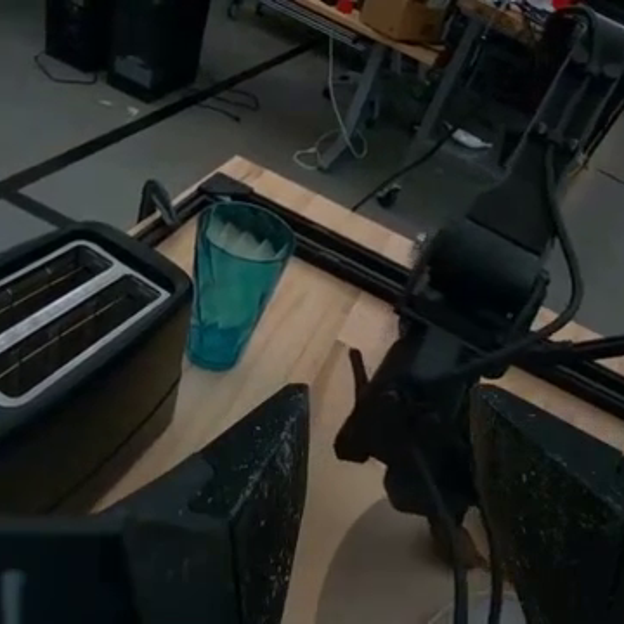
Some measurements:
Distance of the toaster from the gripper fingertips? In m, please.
0.299 meters, roughly.

